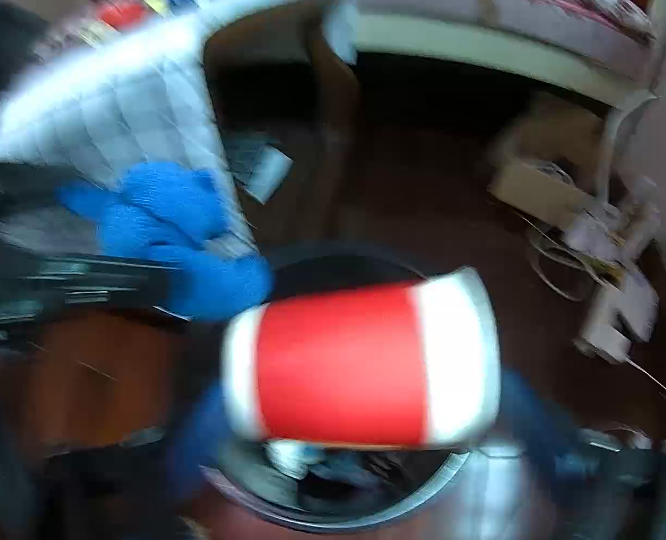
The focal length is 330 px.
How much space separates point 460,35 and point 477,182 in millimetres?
354

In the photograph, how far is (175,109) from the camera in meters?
0.177

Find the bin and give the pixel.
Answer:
(344,513)

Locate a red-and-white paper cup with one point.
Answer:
(360,367)

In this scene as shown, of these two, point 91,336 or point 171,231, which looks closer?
point 171,231

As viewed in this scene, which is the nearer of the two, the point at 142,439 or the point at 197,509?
the point at 142,439

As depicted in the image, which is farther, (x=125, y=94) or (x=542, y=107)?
(x=542, y=107)

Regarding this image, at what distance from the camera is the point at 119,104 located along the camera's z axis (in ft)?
0.576

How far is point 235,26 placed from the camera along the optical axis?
0.171 metres

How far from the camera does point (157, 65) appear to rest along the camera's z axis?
0.156 m

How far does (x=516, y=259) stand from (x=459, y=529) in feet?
1.615

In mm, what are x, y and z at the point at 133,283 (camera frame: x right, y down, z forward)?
(-69, 4, 100)

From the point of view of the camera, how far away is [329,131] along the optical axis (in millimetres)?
702

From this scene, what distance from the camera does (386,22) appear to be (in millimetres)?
566

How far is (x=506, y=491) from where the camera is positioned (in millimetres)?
340

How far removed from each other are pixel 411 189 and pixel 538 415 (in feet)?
2.234

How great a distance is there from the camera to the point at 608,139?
0.524m

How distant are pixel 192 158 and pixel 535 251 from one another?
2.069 feet

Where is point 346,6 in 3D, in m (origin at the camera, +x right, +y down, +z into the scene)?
(0.009, -0.508, 0.494)
